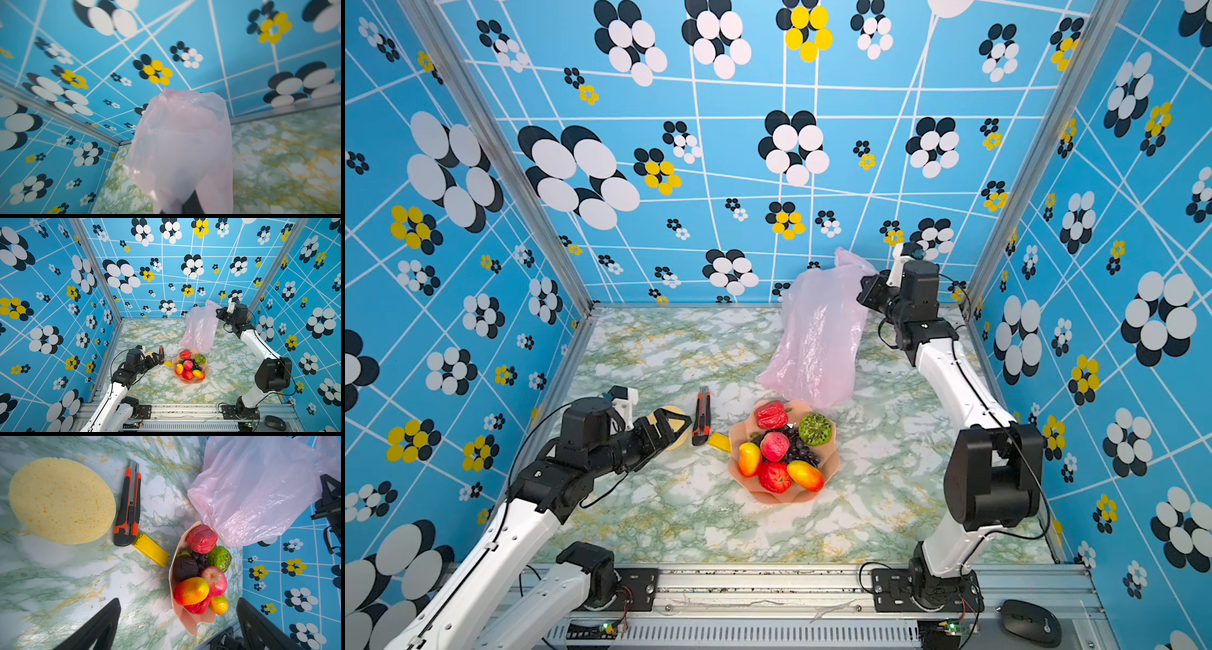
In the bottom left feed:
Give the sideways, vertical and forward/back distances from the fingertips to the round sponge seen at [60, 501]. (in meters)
0.141 left, then 0.058 up, then 0.088 forward
